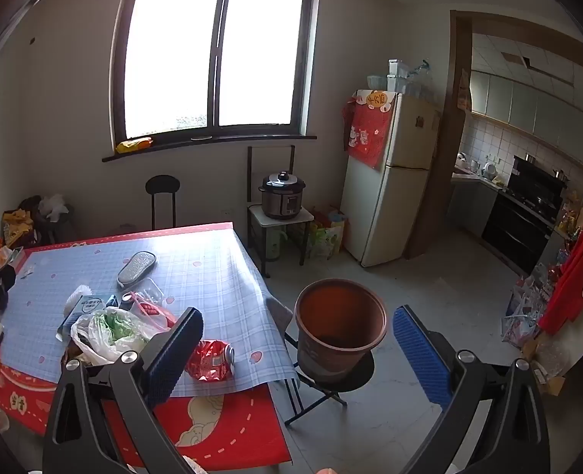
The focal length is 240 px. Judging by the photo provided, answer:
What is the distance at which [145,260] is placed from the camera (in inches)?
25.05

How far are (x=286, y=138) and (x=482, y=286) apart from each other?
2.25m

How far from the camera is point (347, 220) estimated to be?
1953 mm

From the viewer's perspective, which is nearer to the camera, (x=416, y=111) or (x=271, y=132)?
(x=416, y=111)

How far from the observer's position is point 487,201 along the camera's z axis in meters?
2.19

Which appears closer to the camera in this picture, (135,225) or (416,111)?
(416,111)

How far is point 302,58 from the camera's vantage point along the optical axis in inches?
57.64

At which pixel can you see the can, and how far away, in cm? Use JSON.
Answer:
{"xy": [211, 359], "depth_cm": 38.9}

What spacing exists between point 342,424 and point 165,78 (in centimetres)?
227.0

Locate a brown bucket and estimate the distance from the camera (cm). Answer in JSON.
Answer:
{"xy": [338, 322], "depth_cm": 73.1}

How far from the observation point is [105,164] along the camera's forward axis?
45.07 inches

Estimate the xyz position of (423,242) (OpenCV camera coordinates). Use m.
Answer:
(1.251, 0.051, 1.986)

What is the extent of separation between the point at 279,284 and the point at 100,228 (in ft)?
4.68

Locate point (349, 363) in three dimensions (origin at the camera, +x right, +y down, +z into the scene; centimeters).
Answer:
(15.4, 33.8, 55.5)

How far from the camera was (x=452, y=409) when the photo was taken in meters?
0.04

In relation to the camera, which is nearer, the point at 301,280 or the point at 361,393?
the point at 361,393

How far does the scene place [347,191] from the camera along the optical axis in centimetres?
188.9

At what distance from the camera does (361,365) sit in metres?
0.71

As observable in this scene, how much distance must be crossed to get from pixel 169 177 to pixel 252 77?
942 millimetres
